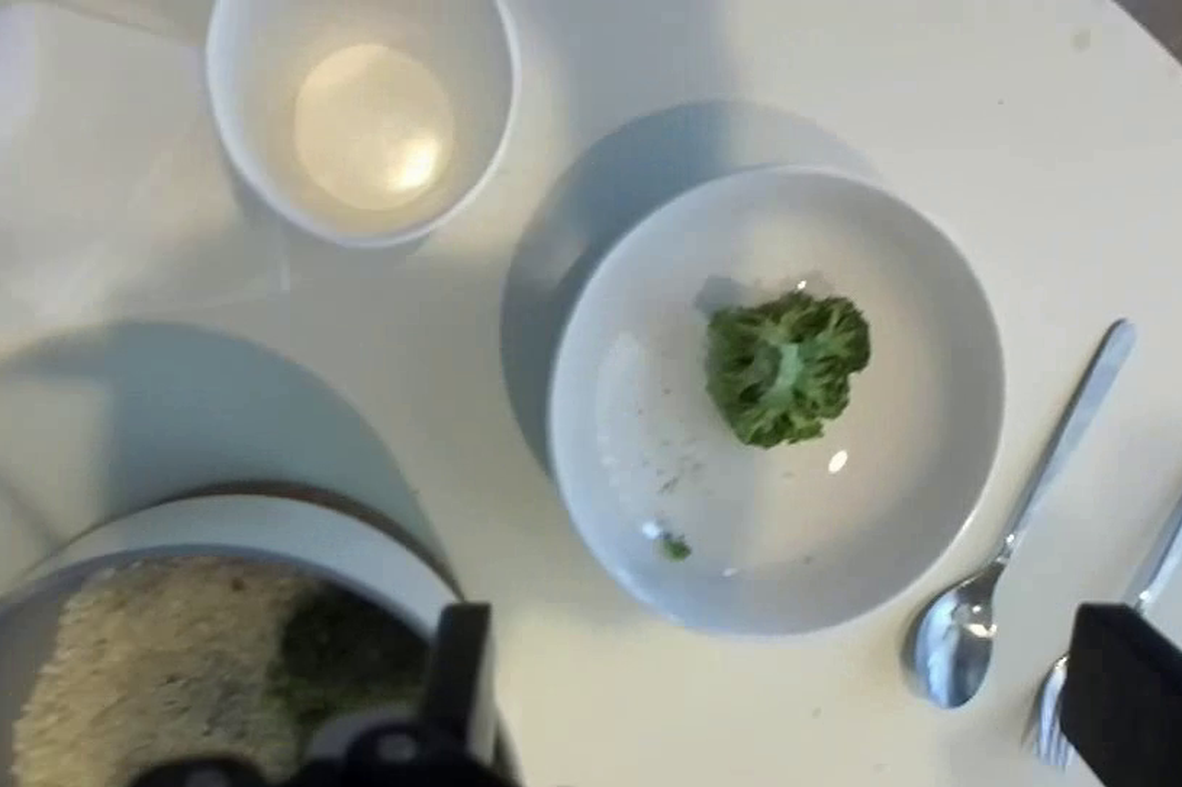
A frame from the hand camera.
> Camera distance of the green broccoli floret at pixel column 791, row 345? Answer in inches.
15.9 inches
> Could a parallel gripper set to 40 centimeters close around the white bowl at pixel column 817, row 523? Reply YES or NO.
YES
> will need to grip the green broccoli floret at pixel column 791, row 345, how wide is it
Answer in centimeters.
6.4 centimeters
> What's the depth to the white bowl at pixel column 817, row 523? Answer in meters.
0.451 meters
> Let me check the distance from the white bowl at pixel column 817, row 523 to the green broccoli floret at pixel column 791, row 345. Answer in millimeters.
85 millimeters
